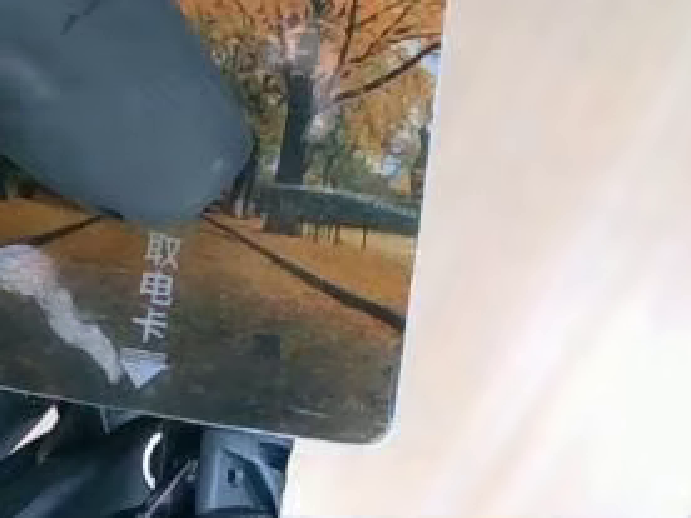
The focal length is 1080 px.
Estimate the camera's range to the spot at <349, 399>. Use inches. Tell me briefly.
In this image, the depth of the spot at <349, 399> is roughly 5.0 in.

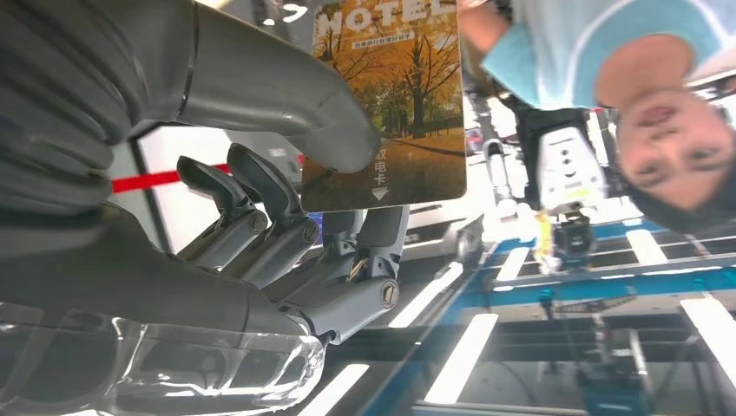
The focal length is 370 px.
Estimate the camera's range to the spot at <554, 244>. Use inches. Tell me briefly.
In this image, the depth of the spot at <554, 244> is roughly 77.5 in.

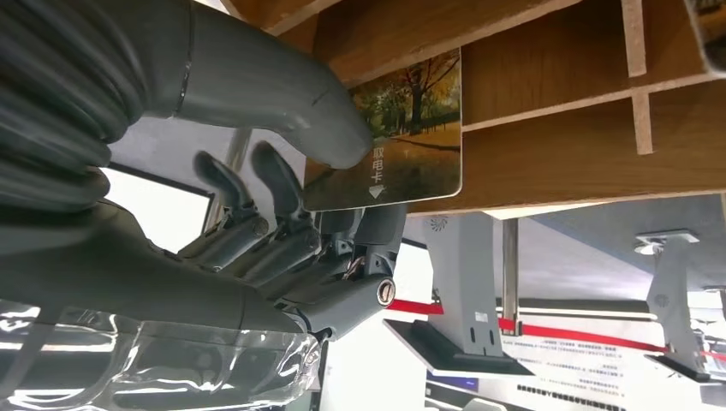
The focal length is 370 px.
Estimate the camera's range to the spot at <460, 267>. Use inches. Tell me briefly.
In this image, the depth of the spot at <460, 267> is roughly 51.5 in.

